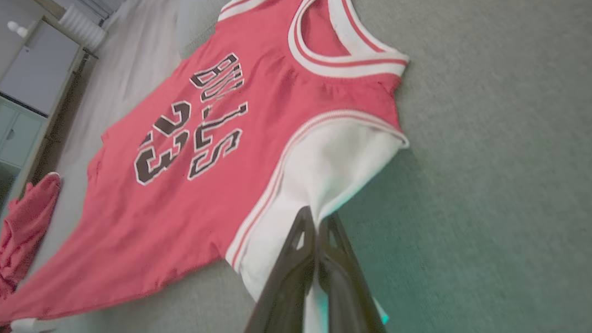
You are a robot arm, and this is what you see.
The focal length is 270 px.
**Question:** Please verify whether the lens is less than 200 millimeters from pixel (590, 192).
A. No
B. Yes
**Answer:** B

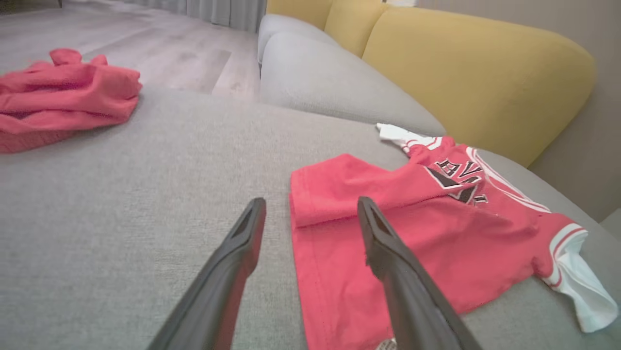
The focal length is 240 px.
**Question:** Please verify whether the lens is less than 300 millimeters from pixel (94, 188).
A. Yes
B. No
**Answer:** A

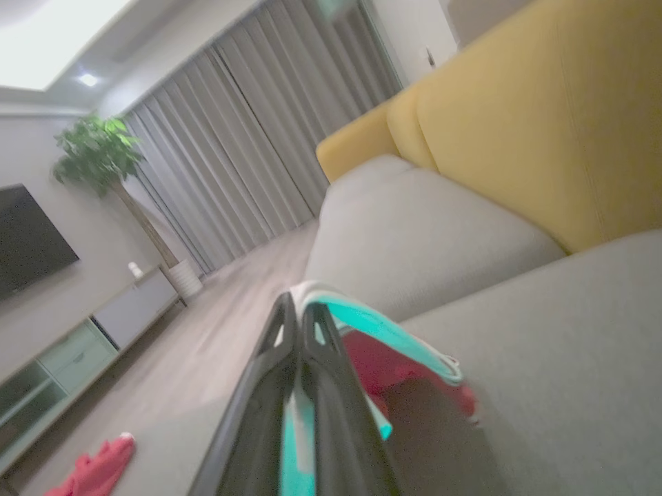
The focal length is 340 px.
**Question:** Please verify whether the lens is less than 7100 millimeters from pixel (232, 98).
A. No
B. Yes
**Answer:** B

